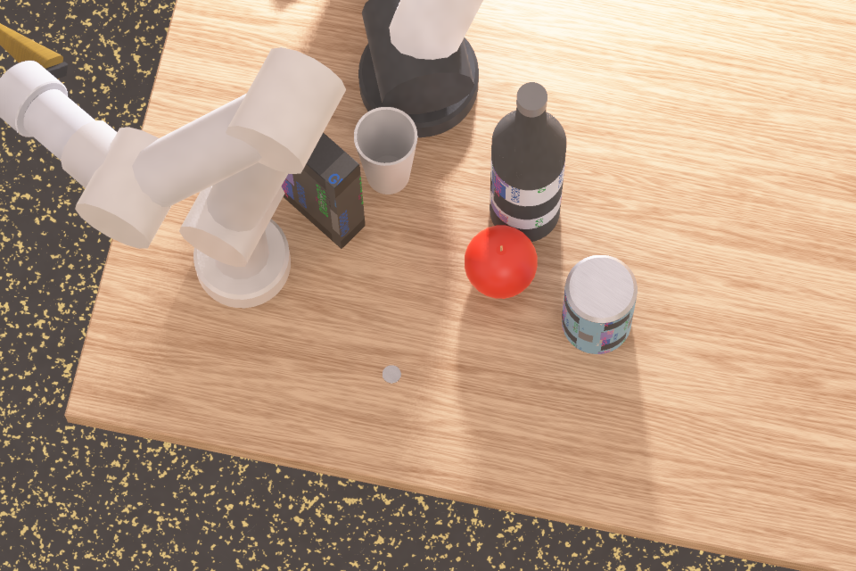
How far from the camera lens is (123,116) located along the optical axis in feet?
12.47

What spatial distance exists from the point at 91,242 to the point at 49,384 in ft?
0.70

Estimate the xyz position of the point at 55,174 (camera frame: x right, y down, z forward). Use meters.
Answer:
(-0.526, -0.157, 3.772)

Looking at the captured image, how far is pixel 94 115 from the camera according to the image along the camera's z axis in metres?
3.80

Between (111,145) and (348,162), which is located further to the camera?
(348,162)

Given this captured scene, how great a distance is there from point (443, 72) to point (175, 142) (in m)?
0.46

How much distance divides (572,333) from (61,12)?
4.412ft

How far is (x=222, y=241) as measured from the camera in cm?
266.6

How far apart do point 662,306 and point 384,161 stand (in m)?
0.34

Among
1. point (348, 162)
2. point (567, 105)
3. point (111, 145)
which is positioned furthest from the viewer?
point (567, 105)

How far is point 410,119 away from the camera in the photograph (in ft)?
9.17

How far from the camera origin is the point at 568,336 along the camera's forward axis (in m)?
2.81

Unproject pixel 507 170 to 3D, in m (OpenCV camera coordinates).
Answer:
(0.080, -0.115, 2.688)

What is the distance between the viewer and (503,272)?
9.118 feet

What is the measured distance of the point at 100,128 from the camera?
2.47 meters

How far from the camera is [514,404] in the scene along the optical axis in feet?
9.18

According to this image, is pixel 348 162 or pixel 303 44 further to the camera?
pixel 303 44

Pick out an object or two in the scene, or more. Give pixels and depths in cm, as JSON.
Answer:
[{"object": "can", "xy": [598, 304], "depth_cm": 271.9}, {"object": "bottle", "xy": [528, 166], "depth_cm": 267.4}]
